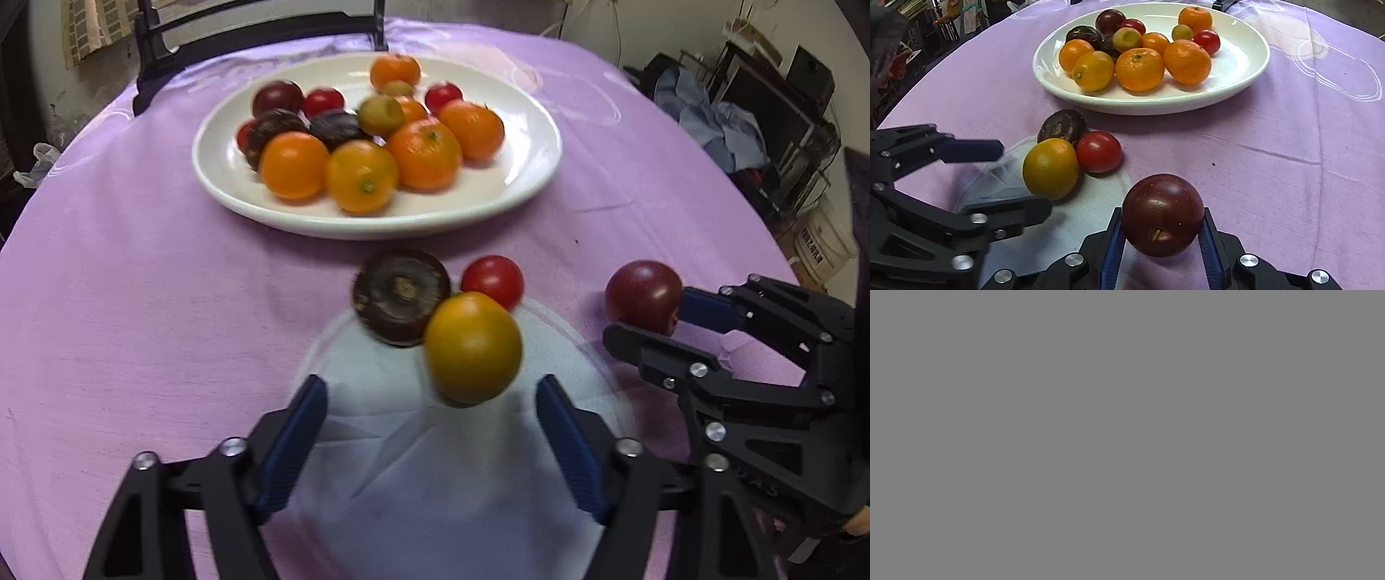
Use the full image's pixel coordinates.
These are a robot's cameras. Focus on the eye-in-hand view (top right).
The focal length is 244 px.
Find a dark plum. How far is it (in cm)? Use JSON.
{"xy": [1162, 215], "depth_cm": 9.6}
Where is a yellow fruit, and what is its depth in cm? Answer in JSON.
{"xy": [1051, 169], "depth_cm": 13.4}
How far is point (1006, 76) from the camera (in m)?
0.261
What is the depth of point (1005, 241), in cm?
13.1
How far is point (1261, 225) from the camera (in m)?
0.140
